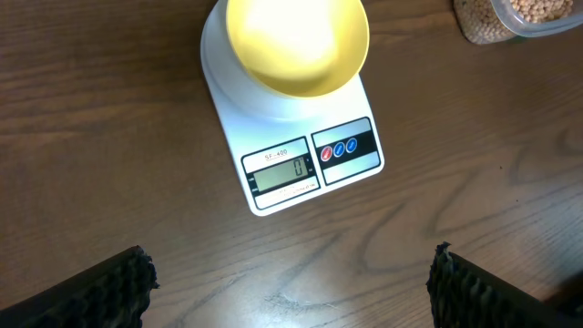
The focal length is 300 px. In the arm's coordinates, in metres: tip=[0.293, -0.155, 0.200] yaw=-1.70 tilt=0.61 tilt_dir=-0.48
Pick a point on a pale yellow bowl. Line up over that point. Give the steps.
Pale yellow bowl: pixel (298, 39)
Going straight down, the gripper lands at: (243, 220)
Offset right in the image ≈ 0.042 m
Offset up in the image ≈ 0.171 m
Image right, in the arm's axes = (cos(yaw), sin(yaw)) = (cos(-1.70), sin(-1.70)) = (-0.129, -0.992)
Image up, in the arm's axes = (-sin(yaw), cos(yaw)) = (0.992, -0.129)
Move = offset right * image right + offset up * image up = 0.042 * (-0.129, -0.992) + 0.171 * (0.992, -0.129) = (0.164, -0.064) m
Target = tip + move = (0.293, -0.155) + (0.164, -0.064) = (0.457, -0.219) m
Distance to move = sqrt(0.164^2 + (-0.064)^2) = 0.176 m
Lined up before moving (within 0.02 m)? 0.176 >= 0.02, so no
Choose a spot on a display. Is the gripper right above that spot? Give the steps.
Display: pixel (290, 169)
Going straight down, the gripper lands at: (243, 220)
Offset right in the image ≈ 0.043 m
Offset up in the image ≈ 0.051 m
Image right, in the arm's axes = (cos(yaw), sin(yaw)) = (cos(-1.70), sin(-1.70)) = (-0.129, -0.992)
Image up, in the arm's axes = (-sin(yaw), cos(yaw)) = (0.992, -0.129)
Move = offset right * image right + offset up * image up = 0.043 * (-0.129, -0.992) + 0.051 * (0.992, -0.129) = (0.045, -0.049) m
Target = tip + move = (0.293, -0.155) + (0.045, -0.049) = (0.338, -0.204) m
Distance to move = sqrt(0.045^2 + (-0.049)^2) = 0.067 m
Lined up (within 0.02 m)? 0.067 >= 0.02, so no
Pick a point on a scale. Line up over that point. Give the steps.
Scale: pixel (304, 145)
Going straight down, the gripper lands at: (243, 220)
Offset right in the image ≈ 0.057 m
Offset up in the image ≈ 0.075 m
Image right, in the arm's axes = (cos(yaw), sin(yaw)) = (cos(-1.70), sin(-1.70)) = (-0.129, -0.992)
Image up, in the arm's axes = (-sin(yaw), cos(yaw)) = (0.992, -0.129)
Move = offset right * image right + offset up * image up = 0.057 * (-0.129, -0.992) + 0.075 * (0.992, -0.129) = (0.067, -0.066) m
Target = tip + move = (0.293, -0.155) + (0.067, -0.066) = (0.360, -0.221) m
Distance to move = sqrt(0.067^2 + (-0.066)^2) = 0.094 m
Lined up before moving (within 0.02 m)? 0.094 >= 0.02, so no
